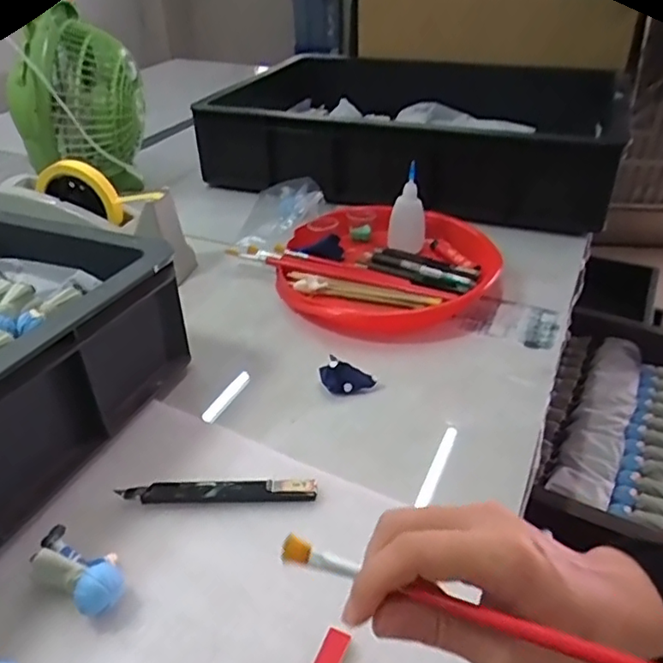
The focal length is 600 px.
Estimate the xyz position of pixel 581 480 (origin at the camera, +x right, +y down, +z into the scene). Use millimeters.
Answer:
(279, 166, 665)

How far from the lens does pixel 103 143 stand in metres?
0.819

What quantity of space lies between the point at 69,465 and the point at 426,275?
0.402 meters

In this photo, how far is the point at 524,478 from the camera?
1.451 feet

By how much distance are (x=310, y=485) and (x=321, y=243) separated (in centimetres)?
36.1

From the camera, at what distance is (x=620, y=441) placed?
0.714 metres

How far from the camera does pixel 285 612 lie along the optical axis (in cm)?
34.6

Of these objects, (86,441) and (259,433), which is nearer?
(86,441)

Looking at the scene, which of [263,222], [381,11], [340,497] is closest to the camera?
[340,497]

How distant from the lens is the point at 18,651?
0.329 metres

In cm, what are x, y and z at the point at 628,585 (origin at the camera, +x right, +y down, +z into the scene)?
(12.9, 11.1, 25.9)

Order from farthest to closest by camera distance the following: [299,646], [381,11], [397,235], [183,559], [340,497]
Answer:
[381,11] → [397,235] → [340,497] → [183,559] → [299,646]

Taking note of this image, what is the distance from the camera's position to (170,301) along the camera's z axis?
51.9cm

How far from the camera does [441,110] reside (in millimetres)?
1068

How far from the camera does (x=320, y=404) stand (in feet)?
1.664

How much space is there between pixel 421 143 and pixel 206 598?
603mm

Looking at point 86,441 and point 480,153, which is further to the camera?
point 480,153

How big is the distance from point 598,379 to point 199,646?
65.2cm

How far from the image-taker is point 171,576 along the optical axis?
37.2 cm

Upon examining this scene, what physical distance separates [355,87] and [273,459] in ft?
2.894

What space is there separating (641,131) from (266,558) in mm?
2592

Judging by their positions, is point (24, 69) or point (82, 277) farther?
point (24, 69)

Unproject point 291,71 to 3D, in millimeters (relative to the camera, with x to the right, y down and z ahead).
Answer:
(-77, -501, 1148)
